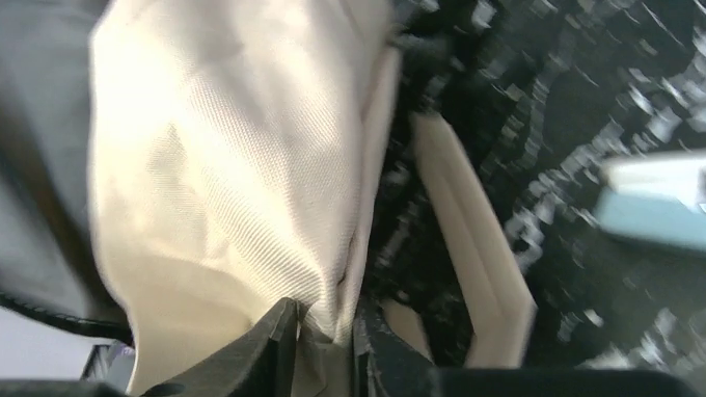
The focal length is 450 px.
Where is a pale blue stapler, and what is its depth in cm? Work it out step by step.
Pixel: (698, 200)
Endpoints: (689, 152), (689, 249)
Size in the image = 249 − 152 = 97 px
True size ≈ 4.6 cm
Depth = focal length × true size / size in the image = 450 × 4.6 / 97 = 21.3 cm
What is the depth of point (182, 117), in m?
0.138
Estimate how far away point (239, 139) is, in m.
0.133
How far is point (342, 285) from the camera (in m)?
0.131
